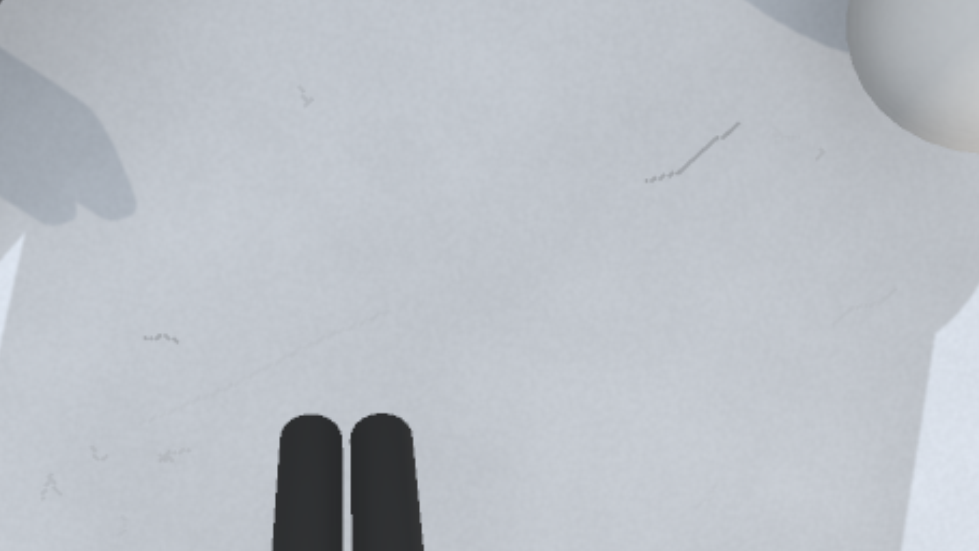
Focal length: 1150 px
How would you describe where the spot at (838, 489) is, relative to the fingers, on all three gripper axes (millimeters)? Tell me briefly.

Travel 58 mm to the right, 17 mm down and 15 mm forward.

if the hand moves 40 mm straight ahead, does it still fall short of the spot at (962, 366)
True or false?

False.

Does the spot at (962, 366) appear on the left or right relative to the tool tip? Tell me briefly.

I'm going with right.

